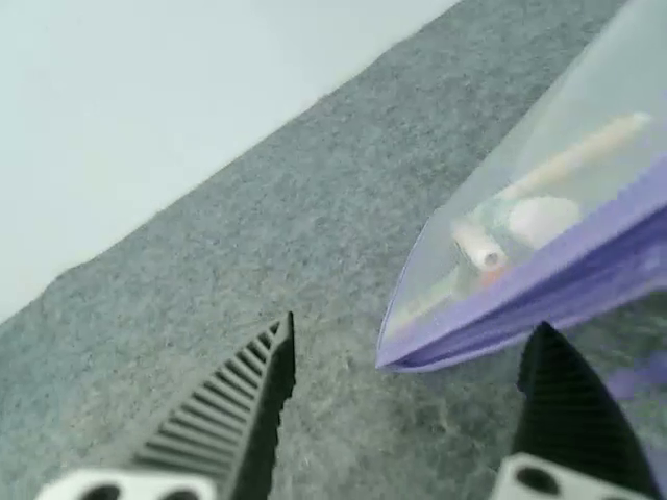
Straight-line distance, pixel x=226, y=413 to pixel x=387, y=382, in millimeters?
Approximately 187 mm

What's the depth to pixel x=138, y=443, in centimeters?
Approximately 8.3 cm

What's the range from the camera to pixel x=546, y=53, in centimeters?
Approximately 41.1 cm

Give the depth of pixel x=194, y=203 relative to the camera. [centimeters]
Approximately 47.6 cm

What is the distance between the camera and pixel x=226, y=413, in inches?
Approximately 3.5 in

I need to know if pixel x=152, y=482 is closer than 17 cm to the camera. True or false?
True

